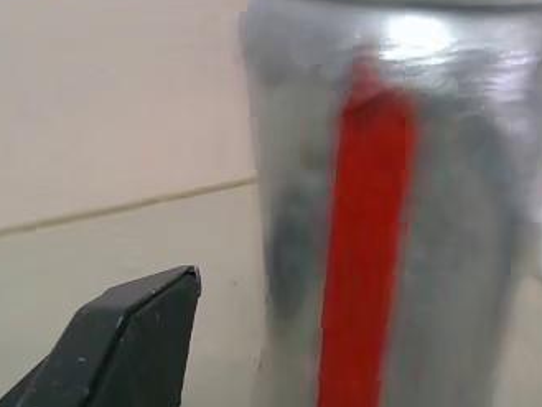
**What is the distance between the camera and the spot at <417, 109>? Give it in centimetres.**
7.0

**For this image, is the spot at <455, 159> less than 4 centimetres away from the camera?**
no

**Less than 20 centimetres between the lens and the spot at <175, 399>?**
yes

